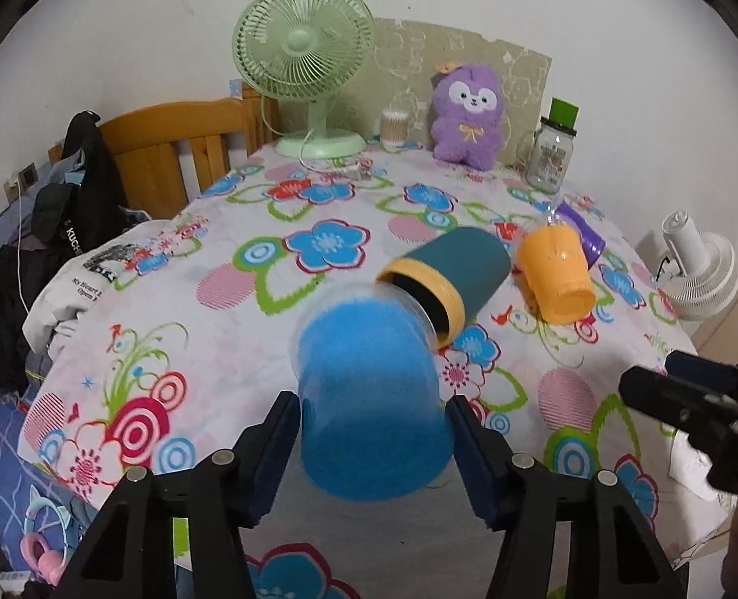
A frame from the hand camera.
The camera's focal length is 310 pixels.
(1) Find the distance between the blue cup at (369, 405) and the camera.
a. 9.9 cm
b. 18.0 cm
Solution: a
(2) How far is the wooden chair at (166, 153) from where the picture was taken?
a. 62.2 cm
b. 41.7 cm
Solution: a
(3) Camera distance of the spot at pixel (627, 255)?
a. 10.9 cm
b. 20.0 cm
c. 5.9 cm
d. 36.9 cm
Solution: d
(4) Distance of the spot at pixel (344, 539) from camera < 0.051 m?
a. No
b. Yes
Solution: a
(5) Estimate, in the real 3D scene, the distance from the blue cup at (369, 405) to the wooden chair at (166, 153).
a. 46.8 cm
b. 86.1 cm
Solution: b
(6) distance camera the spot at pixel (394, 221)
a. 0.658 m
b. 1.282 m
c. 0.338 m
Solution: c
